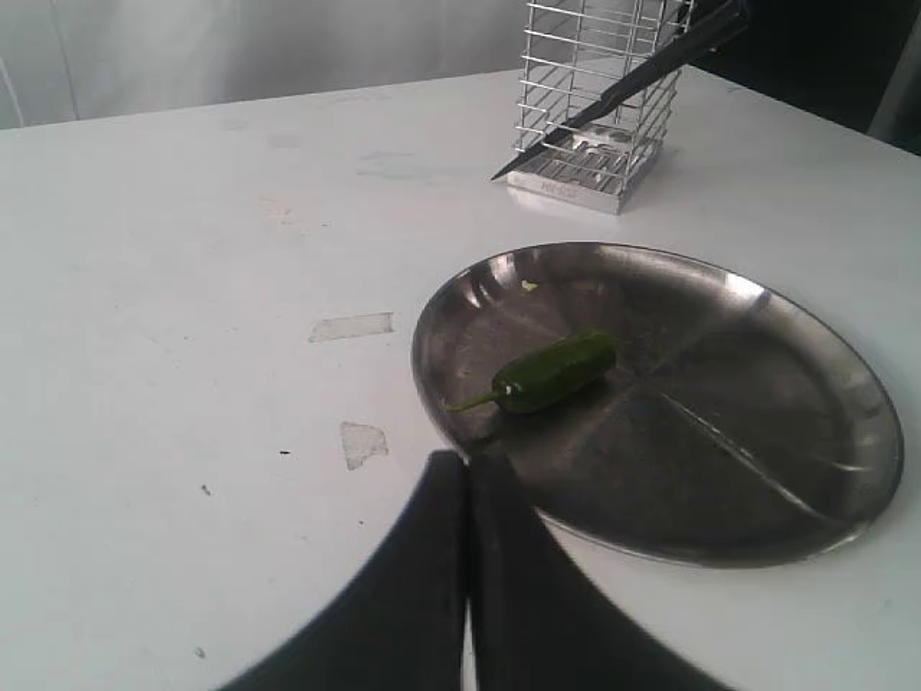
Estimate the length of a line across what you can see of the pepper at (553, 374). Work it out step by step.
Actual size ~ 8.4 cm
Edge pixels: (470, 409), (613, 349)
Size in the image = sqrt((613 - 470)**2 + (409 - 349)**2) = 155 px
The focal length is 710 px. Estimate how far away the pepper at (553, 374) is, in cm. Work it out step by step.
Depth = focal length * actual size / size in the image = 710 * 8.4 / 155 = 38.5 cm
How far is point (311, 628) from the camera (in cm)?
6.9
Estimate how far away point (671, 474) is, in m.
0.337
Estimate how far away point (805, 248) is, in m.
0.554
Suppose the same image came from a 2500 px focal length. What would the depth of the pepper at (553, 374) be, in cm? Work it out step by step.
Depth = focal length * actual size / size in the image = 2500 * 8.4 / 155 = 135.5 cm
